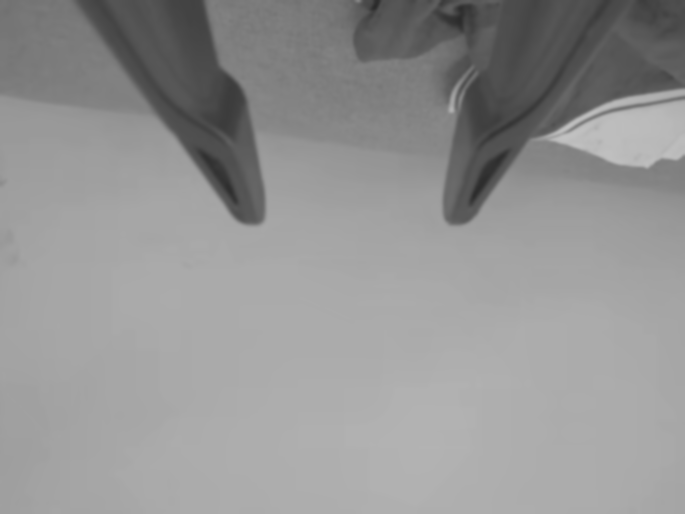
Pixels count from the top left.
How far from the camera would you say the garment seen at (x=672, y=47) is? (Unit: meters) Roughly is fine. 0.22 m
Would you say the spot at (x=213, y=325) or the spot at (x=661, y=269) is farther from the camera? The spot at (x=661, y=269)
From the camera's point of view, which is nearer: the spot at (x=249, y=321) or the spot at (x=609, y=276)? The spot at (x=249, y=321)
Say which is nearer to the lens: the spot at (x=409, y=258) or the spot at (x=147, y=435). The spot at (x=147, y=435)
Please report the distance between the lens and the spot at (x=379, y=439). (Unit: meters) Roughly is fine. 0.55 m
